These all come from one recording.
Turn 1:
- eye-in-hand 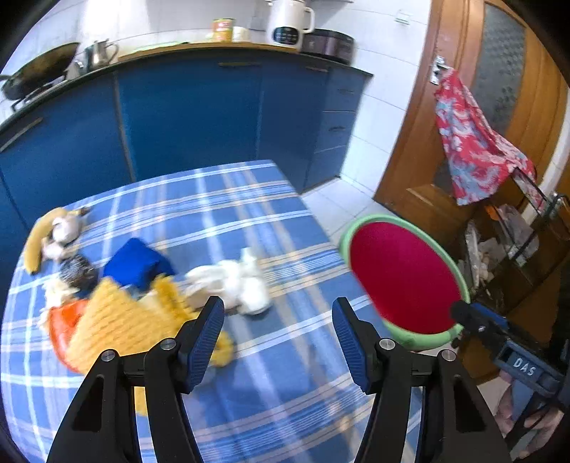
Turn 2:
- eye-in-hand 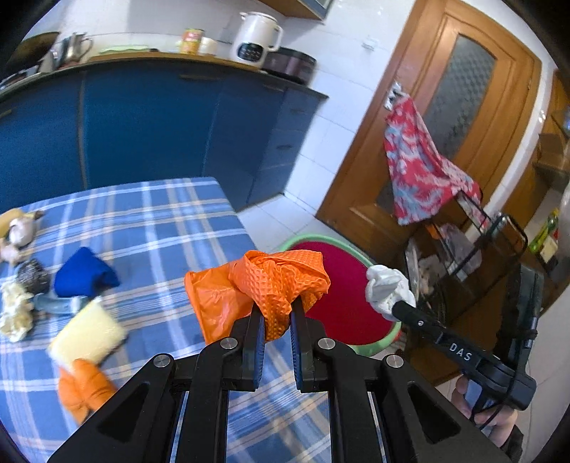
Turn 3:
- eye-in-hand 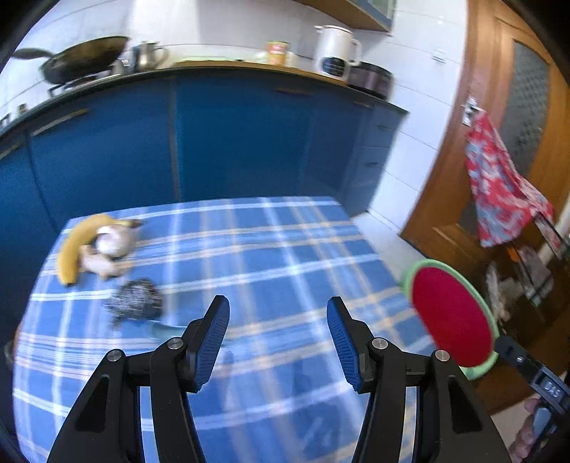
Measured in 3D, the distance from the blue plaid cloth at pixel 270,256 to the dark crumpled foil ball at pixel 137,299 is 17.3 cm.
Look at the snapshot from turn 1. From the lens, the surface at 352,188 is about 140.7 cm away.
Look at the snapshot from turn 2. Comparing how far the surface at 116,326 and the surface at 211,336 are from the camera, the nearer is the surface at 211,336.
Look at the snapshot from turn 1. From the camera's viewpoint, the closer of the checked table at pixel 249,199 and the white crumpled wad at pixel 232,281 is the white crumpled wad.
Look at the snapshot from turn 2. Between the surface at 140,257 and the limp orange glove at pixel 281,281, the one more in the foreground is the limp orange glove at pixel 281,281.
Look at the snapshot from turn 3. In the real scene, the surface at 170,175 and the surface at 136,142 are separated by 13.7 cm, point to point.
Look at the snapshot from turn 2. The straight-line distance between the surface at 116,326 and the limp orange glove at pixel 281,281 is 17.3 cm.
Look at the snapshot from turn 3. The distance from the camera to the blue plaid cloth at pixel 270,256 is 28.8 cm.
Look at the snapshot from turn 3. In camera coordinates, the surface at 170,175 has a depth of 50.9 cm.
